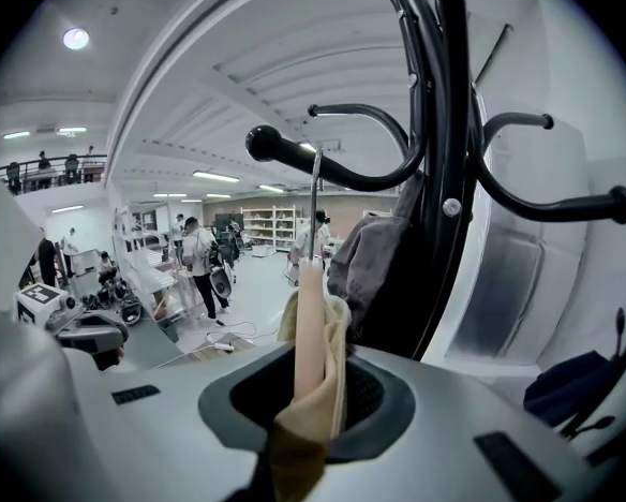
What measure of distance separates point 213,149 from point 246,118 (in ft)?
4.295

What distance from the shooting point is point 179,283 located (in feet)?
6.808

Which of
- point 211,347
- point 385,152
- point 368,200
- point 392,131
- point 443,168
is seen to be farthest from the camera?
point 368,200

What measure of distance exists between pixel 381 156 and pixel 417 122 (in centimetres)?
351.7

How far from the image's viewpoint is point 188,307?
7.170 ft

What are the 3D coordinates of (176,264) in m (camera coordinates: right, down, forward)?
(-2.058, 0.181, 2.012)

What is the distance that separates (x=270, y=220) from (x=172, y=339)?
14.598ft

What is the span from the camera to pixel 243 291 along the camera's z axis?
3.322 meters

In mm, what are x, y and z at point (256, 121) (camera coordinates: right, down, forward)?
(-753, -1749, 1809)

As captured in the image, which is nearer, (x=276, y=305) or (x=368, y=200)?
(x=276, y=305)

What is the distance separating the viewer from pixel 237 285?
3545 millimetres

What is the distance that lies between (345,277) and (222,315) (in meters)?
2.887

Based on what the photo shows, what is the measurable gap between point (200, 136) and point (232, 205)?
11.992 ft

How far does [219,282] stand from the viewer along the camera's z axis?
2085 millimetres

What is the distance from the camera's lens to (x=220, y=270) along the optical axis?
6.763 feet

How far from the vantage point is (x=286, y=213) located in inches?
209.72

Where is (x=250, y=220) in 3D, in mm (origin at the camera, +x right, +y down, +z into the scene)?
(-2199, -1086, 5452)

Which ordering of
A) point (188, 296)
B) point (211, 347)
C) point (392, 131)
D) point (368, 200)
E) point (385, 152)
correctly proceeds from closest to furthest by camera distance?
1. point (392, 131)
2. point (211, 347)
3. point (188, 296)
4. point (385, 152)
5. point (368, 200)

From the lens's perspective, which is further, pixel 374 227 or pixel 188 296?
pixel 188 296

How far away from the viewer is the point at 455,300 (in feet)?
1.110

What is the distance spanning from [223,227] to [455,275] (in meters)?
6.061

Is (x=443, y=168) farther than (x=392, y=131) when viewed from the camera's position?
No

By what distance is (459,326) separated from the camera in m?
0.293
